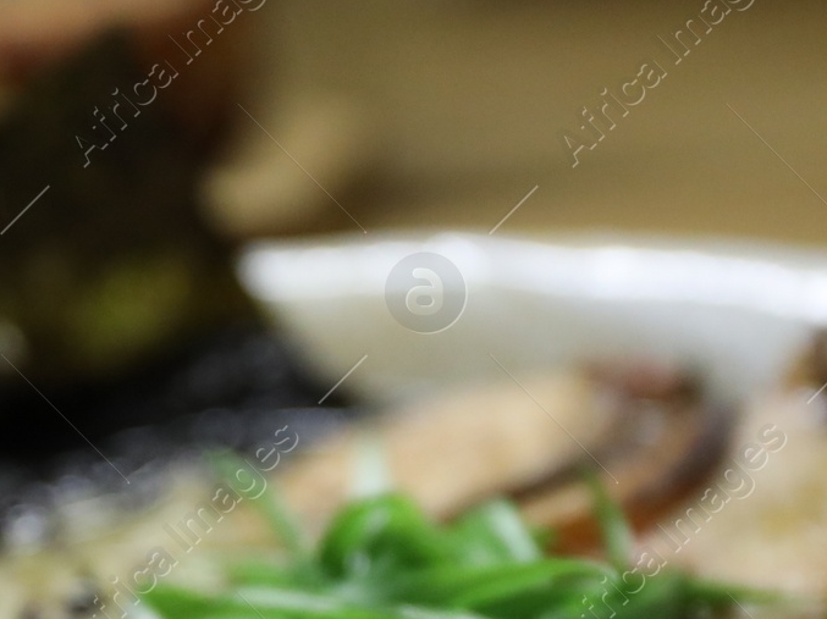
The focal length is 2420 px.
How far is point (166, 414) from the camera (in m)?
0.342
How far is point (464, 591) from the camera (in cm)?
27.1
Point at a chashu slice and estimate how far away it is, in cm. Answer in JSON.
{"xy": [527, 449], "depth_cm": 30.7}
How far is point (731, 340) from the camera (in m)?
0.325
